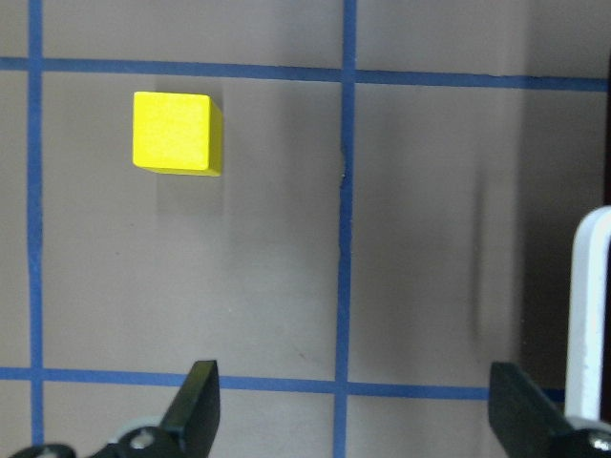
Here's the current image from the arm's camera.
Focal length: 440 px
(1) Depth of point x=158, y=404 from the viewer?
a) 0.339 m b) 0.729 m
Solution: a)
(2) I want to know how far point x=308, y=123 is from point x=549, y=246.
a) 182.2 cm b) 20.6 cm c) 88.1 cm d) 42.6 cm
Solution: b)
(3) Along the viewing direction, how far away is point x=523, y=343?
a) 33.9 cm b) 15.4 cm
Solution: a)
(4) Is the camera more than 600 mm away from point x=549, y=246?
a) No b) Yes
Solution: a)
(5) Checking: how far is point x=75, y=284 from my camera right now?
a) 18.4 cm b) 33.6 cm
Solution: b)
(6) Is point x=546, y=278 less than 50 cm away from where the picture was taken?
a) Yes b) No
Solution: a)
